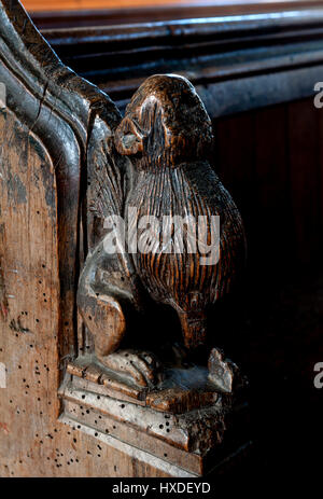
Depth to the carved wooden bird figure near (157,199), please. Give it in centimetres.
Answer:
About 73.8 cm
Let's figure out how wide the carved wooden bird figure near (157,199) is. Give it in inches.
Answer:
About 4.0 in
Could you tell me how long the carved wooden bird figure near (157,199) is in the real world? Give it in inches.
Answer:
About 8.7 in
